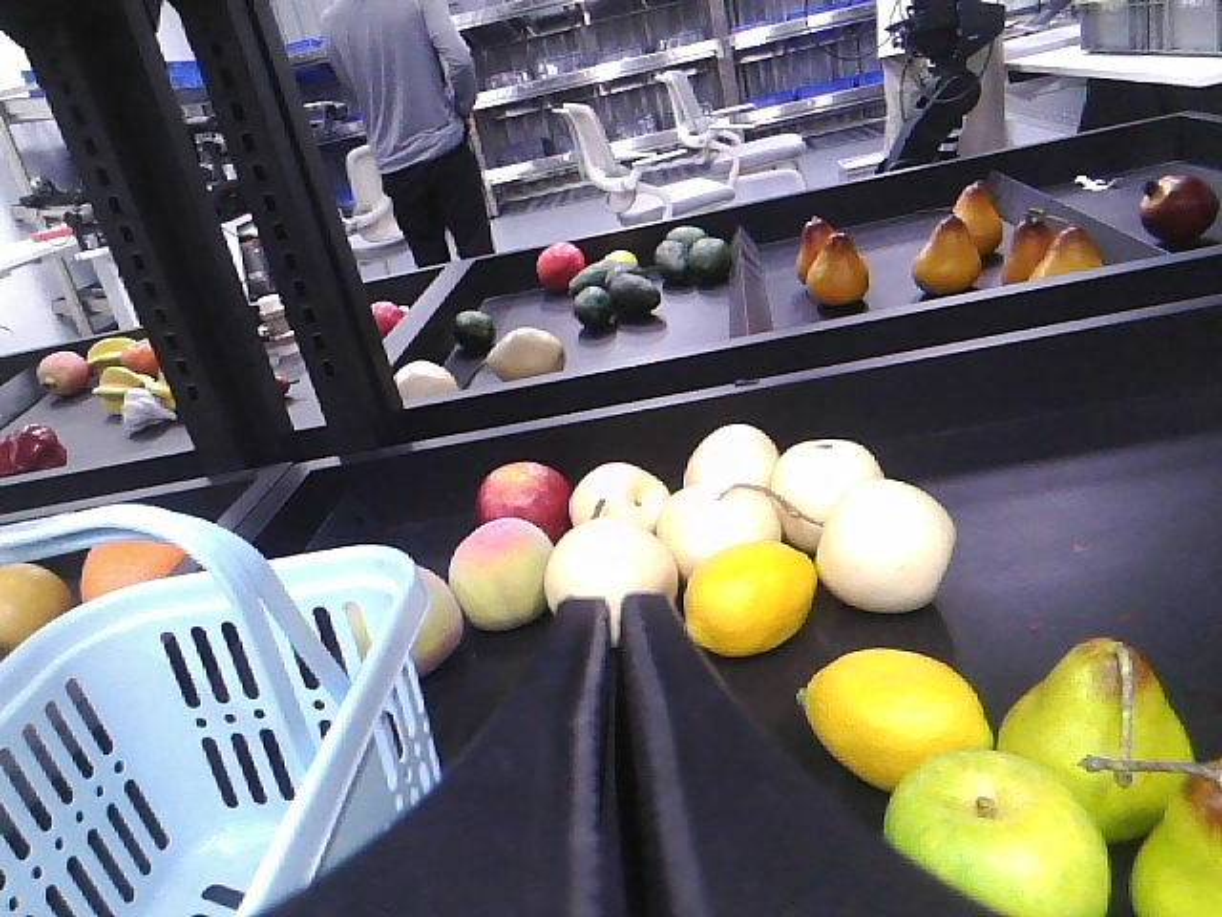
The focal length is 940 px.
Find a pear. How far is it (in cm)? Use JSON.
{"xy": [948, 266], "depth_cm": 109.8}
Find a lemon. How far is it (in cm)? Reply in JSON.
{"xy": [884, 707], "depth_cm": 43.6}
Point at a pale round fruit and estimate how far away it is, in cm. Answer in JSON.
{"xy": [888, 535], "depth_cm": 55.5}
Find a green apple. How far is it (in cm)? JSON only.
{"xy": [982, 816], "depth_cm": 35.3}
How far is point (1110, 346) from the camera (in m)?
0.763
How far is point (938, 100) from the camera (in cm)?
231.8
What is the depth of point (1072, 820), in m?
0.343
